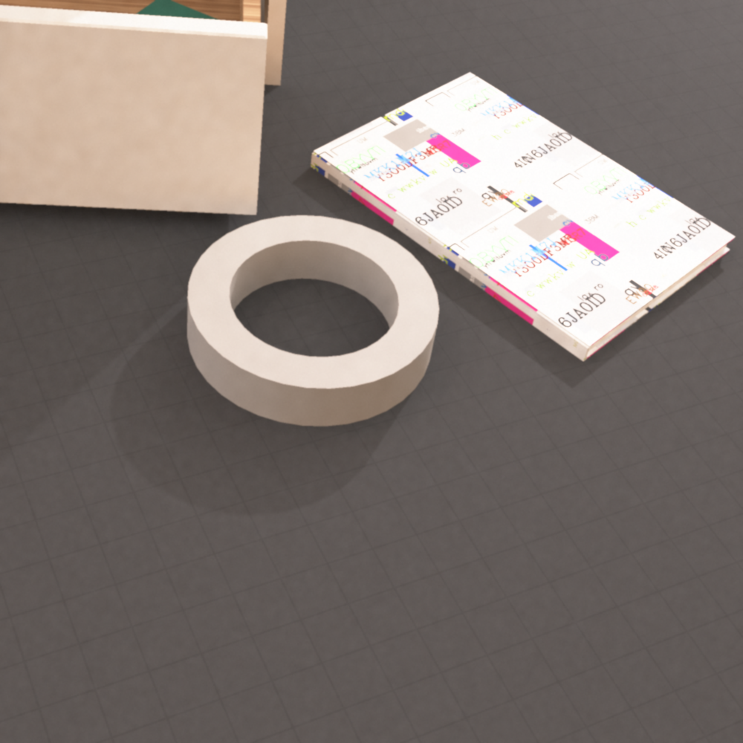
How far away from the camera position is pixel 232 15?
732 mm

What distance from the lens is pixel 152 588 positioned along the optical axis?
470 mm

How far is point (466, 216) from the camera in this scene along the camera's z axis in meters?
0.630

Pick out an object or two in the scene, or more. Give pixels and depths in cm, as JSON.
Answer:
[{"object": "book", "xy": [524, 211], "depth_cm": 63.9}]

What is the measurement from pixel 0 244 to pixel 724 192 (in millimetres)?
385

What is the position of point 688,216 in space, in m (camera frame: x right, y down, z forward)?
(0.166, -0.081, 0.652)

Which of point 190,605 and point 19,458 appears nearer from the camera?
point 190,605

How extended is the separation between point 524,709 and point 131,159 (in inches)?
12.08

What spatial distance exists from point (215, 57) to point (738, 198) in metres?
0.308

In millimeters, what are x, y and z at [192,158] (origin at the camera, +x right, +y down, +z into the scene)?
(-84, -100, 583)

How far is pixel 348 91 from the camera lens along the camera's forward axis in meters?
0.713

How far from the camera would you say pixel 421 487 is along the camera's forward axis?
20.40 inches

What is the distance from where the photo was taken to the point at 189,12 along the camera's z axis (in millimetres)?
659

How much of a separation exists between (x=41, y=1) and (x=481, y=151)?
0.271m

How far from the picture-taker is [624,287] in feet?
1.990

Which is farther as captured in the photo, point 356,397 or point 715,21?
point 715,21

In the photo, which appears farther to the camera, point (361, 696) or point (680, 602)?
point (680, 602)

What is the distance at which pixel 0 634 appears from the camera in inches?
17.69
